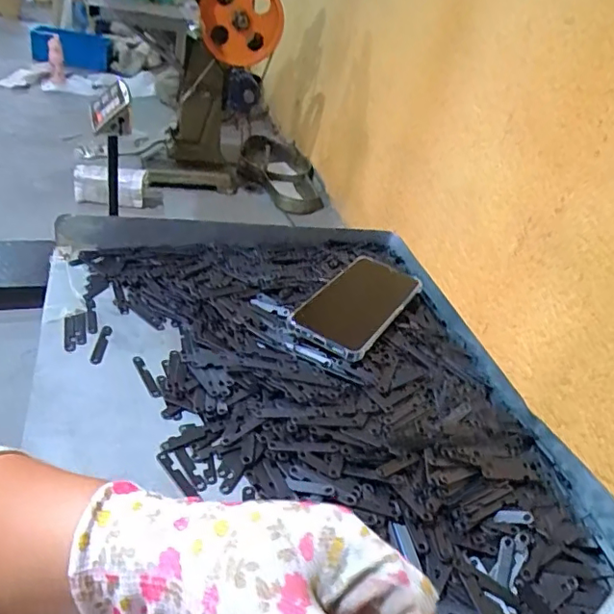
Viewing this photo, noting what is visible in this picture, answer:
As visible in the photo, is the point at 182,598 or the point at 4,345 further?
the point at 4,345

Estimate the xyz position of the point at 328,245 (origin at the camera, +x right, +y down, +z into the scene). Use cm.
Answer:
(2.7, -7.5, 68.4)

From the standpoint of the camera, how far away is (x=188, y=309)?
1.790 feet

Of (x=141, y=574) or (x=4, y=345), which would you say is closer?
(x=141, y=574)

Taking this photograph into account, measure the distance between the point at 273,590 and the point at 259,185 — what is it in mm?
2676

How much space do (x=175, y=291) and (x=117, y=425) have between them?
0.188 m

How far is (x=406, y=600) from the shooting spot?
220mm

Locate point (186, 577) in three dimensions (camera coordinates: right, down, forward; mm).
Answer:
(-46, 103, 211)

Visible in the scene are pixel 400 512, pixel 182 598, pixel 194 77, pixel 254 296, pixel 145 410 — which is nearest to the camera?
pixel 182 598

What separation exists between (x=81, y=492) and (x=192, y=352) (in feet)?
0.788

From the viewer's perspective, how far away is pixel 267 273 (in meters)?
0.594

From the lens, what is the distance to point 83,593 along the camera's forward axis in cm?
22.4

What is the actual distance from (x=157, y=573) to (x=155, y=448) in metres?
0.194

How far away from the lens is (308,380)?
0.463 meters

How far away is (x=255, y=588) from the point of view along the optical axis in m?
0.205

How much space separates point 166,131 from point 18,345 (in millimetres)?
1369

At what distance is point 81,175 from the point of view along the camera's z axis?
2307mm

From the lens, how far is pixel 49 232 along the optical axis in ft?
7.396

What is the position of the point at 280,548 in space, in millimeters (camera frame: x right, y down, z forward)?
(-10, 94, 216)

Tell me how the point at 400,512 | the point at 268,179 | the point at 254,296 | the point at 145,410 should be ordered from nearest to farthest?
the point at 400,512 → the point at 145,410 → the point at 254,296 → the point at 268,179

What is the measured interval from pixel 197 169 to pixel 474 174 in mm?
1393

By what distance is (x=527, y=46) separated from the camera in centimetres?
148.4

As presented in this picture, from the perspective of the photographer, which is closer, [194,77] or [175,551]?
[175,551]
